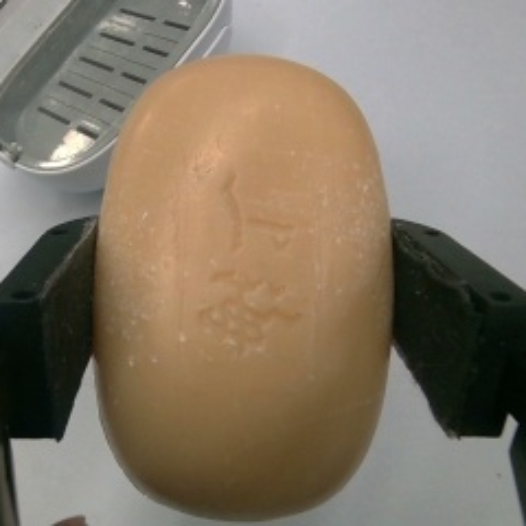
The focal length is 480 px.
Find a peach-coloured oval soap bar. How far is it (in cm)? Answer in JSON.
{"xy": [244, 268], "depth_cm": 7.8}
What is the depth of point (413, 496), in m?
0.190
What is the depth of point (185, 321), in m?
0.077
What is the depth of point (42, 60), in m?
0.231
